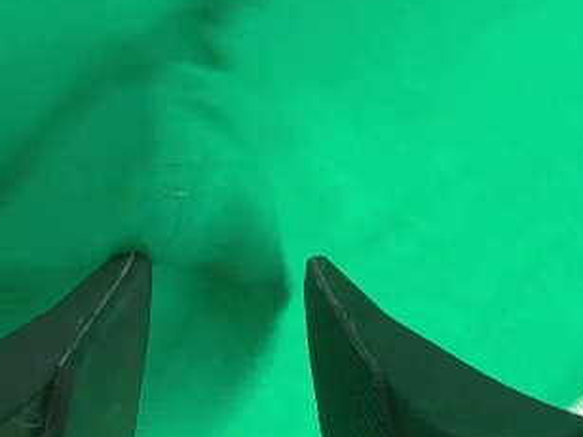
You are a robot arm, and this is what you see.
Determine whether the point at (325, 54) is positioned at a distance of less than 70 mm from the camera. (yes/no)
no
Looking at this photo, what's the depth of the point at (411, 211) (mm)? Answer in a sentence.
Along the camera's viewing axis, the point at (411, 211) is 211 mm out.
How far from the camera would you say the point at (559, 339) is (mm)? Answer in a sentence.
The range from the camera to the point at (559, 339) is 279 mm.
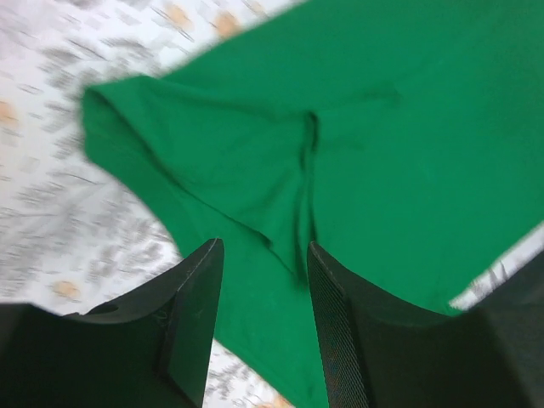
Determine whether the point at (359, 178) is positioned at a distance of less than 200 mm from the camera. (yes/no)
no
Looking at this photo, what's the depth of the point at (109, 285) (mm)? Answer in a sentence.
Along the camera's viewing axis, the point at (109, 285) is 259 mm out.
How far from the camera would you say the point at (486, 104) is (mm)? Answer in a sentence.
The range from the camera to the point at (486, 104) is 355 mm.
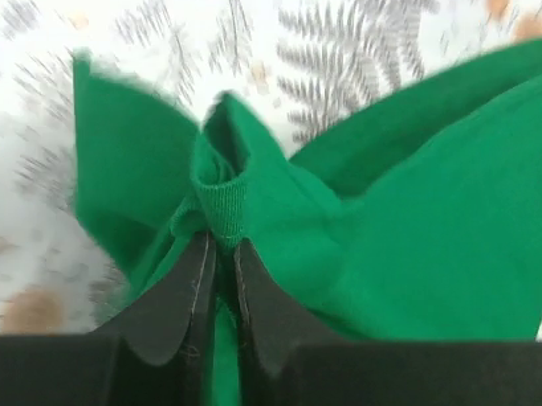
Determine whether the point at (412, 52) is positioned at a distance of less than 630 mm from the camera. (yes/no)
yes
Looking at this photo, what's the depth of the point at (60, 85) (mm)? Answer in a sentence.
Along the camera's viewing axis, the point at (60, 85) is 246 mm out.
How far from the camera would you say the point at (265, 15) is (mm)? Answer in a sentence.
The range from the camera to the point at (265, 15) is 288 mm.
